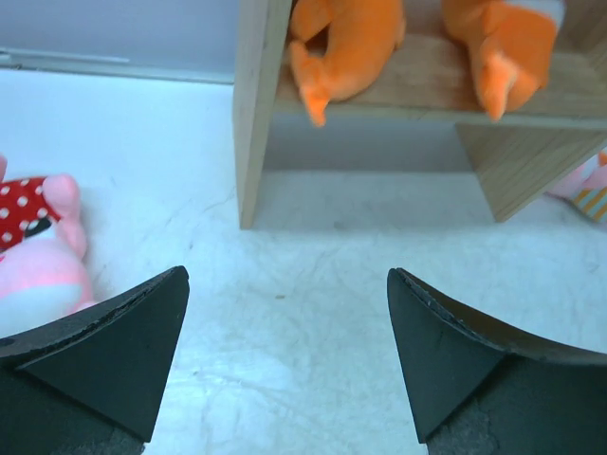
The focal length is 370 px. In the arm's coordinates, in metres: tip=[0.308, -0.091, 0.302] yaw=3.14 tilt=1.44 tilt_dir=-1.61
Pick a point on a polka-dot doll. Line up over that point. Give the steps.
Polka-dot doll: pixel (38, 238)
Where the gripper would land: (239, 387)
Error right in the image ≈ -0.199 m
Error up in the image ≈ 0.105 m
Image right, in the arm's axes = (cos(yaw), sin(yaw)) = (cos(3.14), sin(3.14)) = (-1.000, 0.002)
Image up, in the arm's axes = (-sin(yaw), cos(yaw)) = (-0.002, -1.000)
Move = error right × image right + error up × image up = -0.199 × (-1.000, 0.002) + 0.105 × (-0.002, -1.000) = (0.199, -0.105) m
New position = tip + move = (0.308, -0.091) + (0.199, -0.105) = (0.507, -0.196) m
Length of the move = √(0.199² + (-0.105)²) = 0.225 m
Lined up already (within 0.02 m)? 0.225 ≥ 0.02, so no
